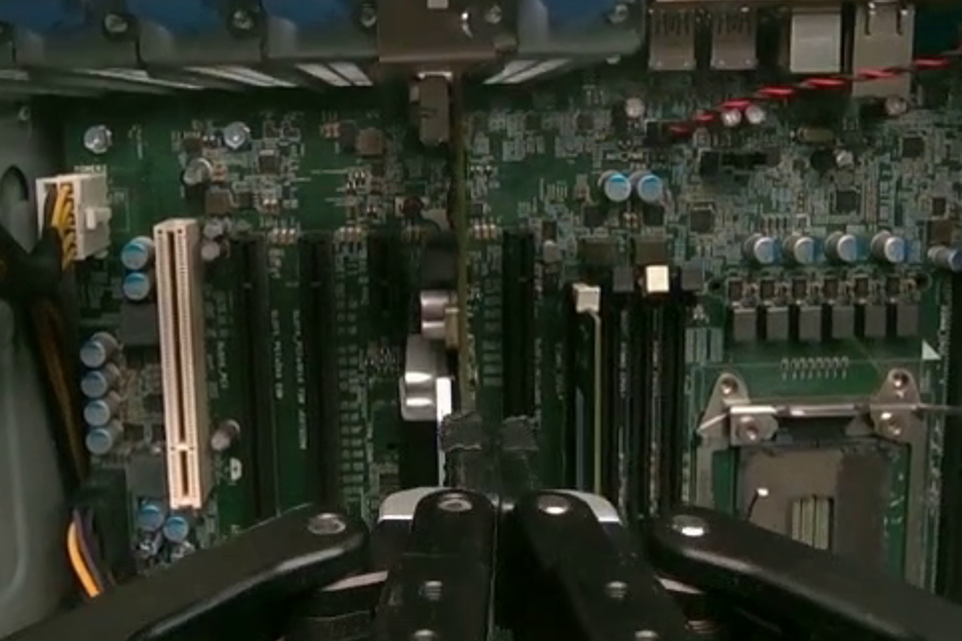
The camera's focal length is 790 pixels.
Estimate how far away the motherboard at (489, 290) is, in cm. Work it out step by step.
Actual size: about 27.7 cm
Edge pixels: (77, 282), (957, 300)
Size in the image = sqrt((957 - 77)^2 + (300 - 282)^2) = 880 px
Distance = focal length * actual size / size in the image = 790 * 27.7 / 880 = 24.9 cm
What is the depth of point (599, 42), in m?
0.131
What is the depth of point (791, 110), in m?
0.241
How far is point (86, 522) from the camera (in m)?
0.221
